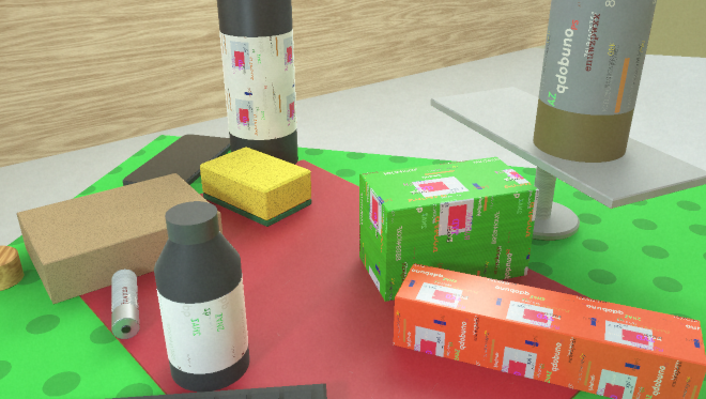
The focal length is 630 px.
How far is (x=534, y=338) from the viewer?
400 millimetres

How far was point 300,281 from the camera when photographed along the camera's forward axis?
51.5cm

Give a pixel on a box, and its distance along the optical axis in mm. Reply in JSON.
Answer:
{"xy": [102, 234], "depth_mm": 511}

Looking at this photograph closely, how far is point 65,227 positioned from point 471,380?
1.124 ft

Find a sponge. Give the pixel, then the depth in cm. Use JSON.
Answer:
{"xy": [256, 185], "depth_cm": 58.7}

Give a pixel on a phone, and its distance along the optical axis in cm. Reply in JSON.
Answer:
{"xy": [181, 158], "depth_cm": 72.5}

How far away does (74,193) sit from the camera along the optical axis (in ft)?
8.385

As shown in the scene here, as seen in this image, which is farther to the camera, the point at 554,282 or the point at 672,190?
the point at 554,282

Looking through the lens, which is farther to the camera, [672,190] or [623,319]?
[672,190]

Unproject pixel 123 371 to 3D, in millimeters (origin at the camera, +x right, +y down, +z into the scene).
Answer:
(-152, 114, 427)

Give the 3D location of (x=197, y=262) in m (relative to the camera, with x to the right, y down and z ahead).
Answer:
(-0.090, 0.037, 0.371)

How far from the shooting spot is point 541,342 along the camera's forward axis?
0.399 meters

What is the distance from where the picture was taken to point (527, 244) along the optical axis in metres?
0.507

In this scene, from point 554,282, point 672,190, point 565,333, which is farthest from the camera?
point 554,282

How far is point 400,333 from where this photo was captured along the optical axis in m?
0.437

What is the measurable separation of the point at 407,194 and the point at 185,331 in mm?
188

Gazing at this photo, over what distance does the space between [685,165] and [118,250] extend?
45.4 cm

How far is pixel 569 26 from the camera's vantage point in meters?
0.467

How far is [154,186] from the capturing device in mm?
589
